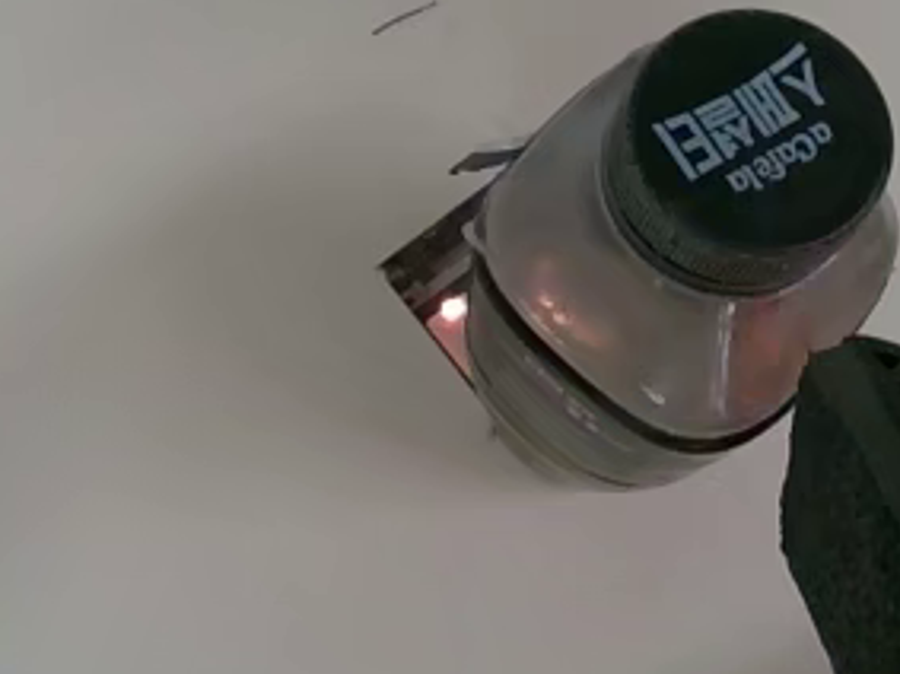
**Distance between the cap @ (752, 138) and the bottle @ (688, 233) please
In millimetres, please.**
about 17 millimetres

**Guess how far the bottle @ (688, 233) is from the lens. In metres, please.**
about 0.17 metres

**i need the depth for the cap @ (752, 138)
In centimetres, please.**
about 18 centimetres

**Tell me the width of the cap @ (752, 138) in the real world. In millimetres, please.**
about 41 millimetres

